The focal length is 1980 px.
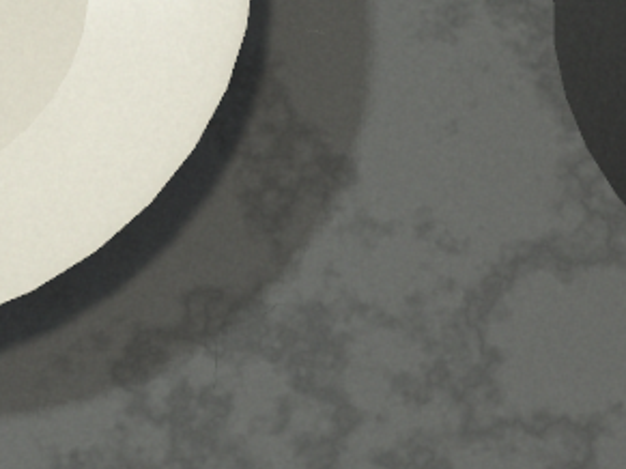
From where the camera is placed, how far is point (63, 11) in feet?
1.603

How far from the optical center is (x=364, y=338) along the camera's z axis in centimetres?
46.6

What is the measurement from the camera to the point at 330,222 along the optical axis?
47.6 centimetres

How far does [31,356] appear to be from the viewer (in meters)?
0.464

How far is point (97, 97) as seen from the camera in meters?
0.476

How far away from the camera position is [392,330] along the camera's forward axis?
46.7cm

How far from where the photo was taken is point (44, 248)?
0.450m
